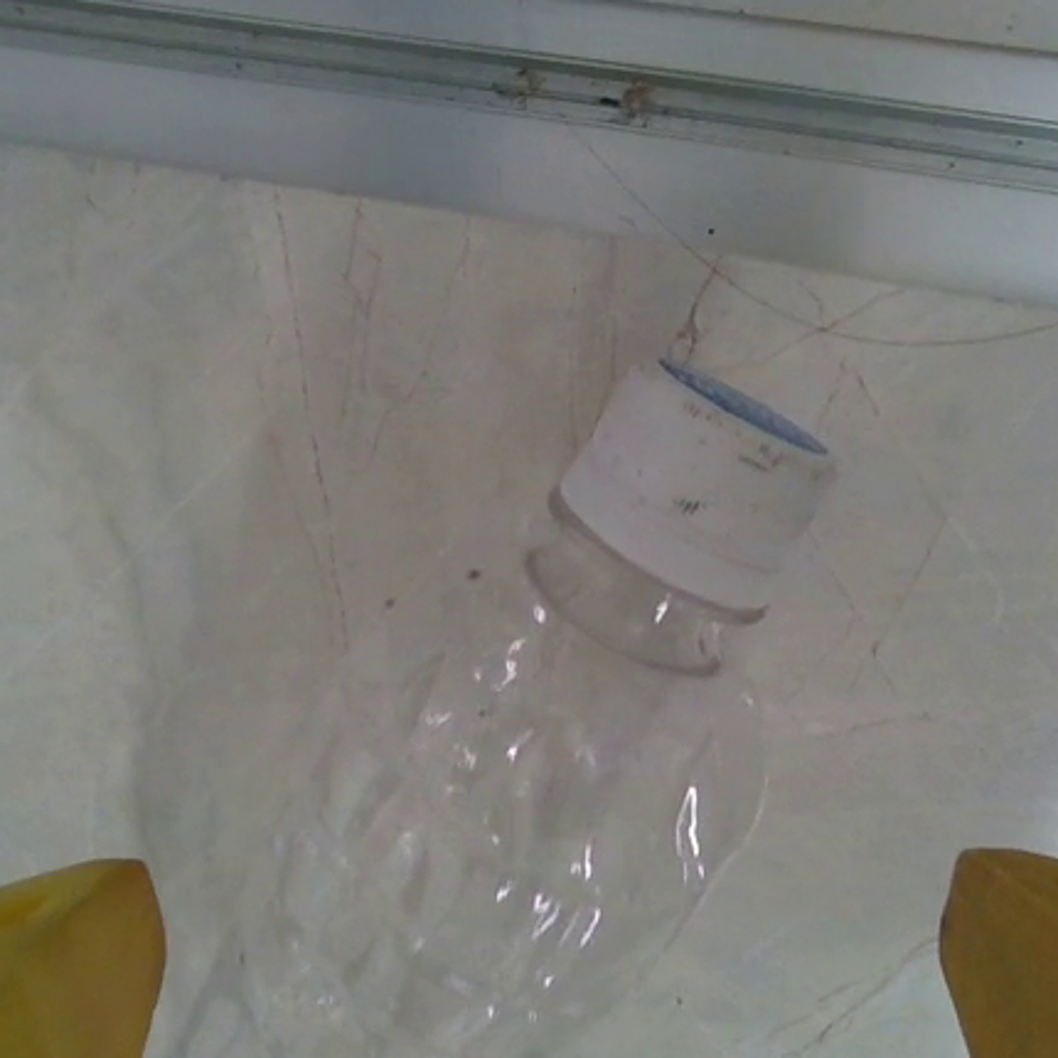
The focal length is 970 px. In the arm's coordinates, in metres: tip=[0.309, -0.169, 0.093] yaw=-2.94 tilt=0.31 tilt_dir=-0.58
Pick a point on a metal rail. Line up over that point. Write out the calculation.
Metal rail: at (498, 75)
Spot straight below the gripper: (647, 636)
Offset right in the image ≈ -0.027 m
Offset up in the image ≈ 0.093 m
Image right, in the arm's axes = (cos(yaw), sin(yaw)) = (cos(-2.94), sin(-2.94)) = (-0.980, -0.200)
Image up, in the arm's axes = (-sin(yaw), cos(yaw)) = (0.200, -0.980)
Move = offset right × image right + offset up × image up = -0.027 × (-0.980, -0.200) + 0.093 × (0.200, -0.980) = (0.045, -0.086) m
Goal = tip + move = (0.309, -0.169) + (0.045, -0.086) = (0.354, -0.255) m
Length of the move = √(0.045² + (-0.086)²) = 0.097 m
Lined up to begin with (within 0.02 m)? 0.097 ≥ 0.02, so no
